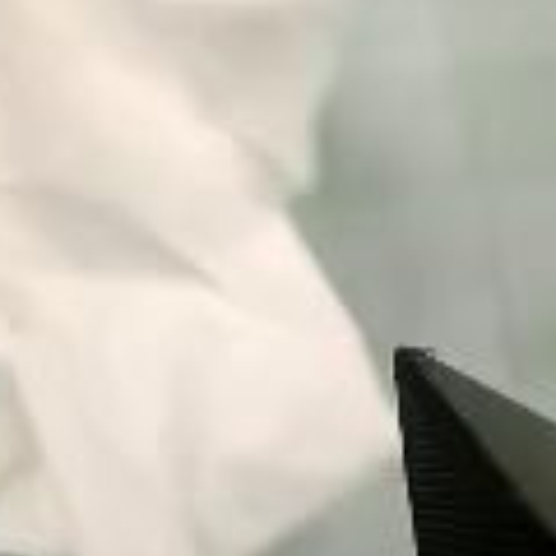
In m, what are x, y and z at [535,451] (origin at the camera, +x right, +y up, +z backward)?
(0.021, -0.014, -0.096)

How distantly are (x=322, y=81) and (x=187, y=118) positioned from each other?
44 mm

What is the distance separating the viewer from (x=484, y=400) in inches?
4.19

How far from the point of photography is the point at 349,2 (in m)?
0.35

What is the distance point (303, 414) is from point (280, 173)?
2.93 inches

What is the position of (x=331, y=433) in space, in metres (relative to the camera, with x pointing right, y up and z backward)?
(0.016, -0.047, -0.346)

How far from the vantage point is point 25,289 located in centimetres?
33.8

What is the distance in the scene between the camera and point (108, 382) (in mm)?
341

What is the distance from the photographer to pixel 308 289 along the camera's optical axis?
34.6 centimetres

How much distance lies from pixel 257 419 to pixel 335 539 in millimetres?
43

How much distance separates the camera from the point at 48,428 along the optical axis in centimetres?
34.1

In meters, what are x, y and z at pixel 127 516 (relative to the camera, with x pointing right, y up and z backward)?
(-0.046, -0.073, -0.341)

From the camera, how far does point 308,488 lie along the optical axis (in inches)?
13.57

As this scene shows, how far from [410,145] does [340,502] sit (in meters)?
0.11

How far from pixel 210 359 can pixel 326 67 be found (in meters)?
0.10

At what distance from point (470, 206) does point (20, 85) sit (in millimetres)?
145

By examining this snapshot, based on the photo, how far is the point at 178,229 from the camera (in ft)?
1.12

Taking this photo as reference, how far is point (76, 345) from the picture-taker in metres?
0.34
